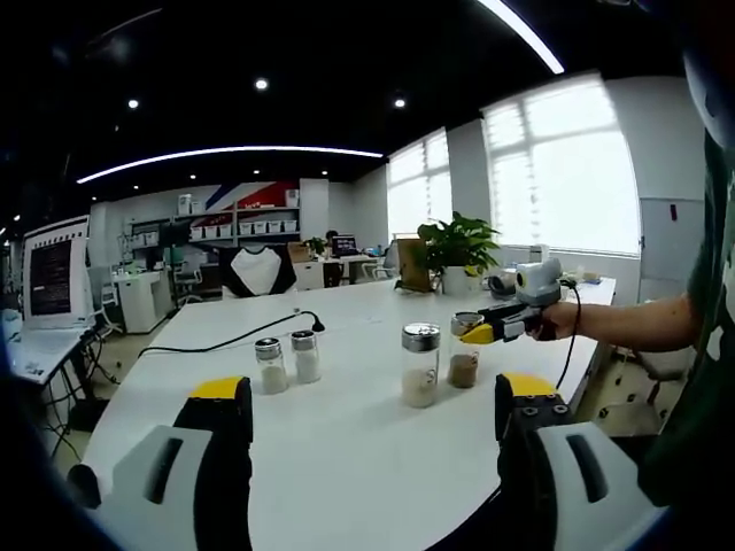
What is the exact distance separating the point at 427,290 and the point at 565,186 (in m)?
1.91

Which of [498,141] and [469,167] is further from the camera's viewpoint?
[469,167]

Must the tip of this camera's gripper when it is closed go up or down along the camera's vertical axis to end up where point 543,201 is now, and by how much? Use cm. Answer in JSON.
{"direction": "up", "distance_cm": 76.6}

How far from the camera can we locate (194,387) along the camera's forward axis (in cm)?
31.4

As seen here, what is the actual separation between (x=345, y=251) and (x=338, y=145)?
7.198ft

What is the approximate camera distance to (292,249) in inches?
119.48

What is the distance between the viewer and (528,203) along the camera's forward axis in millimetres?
2078

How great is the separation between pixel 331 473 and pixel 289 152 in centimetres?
508.8

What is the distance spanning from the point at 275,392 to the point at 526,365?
471 mm

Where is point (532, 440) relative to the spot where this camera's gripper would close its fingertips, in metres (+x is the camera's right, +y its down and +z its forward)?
(0.054, 0.005, -0.072)

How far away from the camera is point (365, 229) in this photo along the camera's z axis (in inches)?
211.63

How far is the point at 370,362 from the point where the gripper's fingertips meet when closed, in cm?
36.9

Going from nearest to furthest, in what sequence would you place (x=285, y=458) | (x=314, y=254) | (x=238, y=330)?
(x=285, y=458) → (x=238, y=330) → (x=314, y=254)

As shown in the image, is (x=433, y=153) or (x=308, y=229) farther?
(x=308, y=229)

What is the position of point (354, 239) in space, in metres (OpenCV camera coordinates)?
(-0.330, -0.512, 3.671)

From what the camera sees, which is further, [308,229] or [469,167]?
[308,229]

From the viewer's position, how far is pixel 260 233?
4.57 m

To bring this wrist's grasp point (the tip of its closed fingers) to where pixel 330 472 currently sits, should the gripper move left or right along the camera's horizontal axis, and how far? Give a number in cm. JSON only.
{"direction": "left", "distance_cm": 4.8}

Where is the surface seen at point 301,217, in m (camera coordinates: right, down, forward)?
(-1.628, -1.208, 5.016)

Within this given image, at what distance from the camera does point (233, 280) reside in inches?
45.37

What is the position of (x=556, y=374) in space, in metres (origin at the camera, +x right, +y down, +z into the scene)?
(0.337, 0.190, 0.325)

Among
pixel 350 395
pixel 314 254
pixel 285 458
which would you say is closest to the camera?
pixel 285 458

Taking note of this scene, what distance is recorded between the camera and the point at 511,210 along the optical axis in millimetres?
2282

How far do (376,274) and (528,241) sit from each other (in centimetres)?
189.1

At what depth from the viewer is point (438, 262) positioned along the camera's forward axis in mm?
1036

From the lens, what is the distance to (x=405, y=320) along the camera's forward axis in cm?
72.2

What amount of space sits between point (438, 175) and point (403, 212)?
1.03 metres
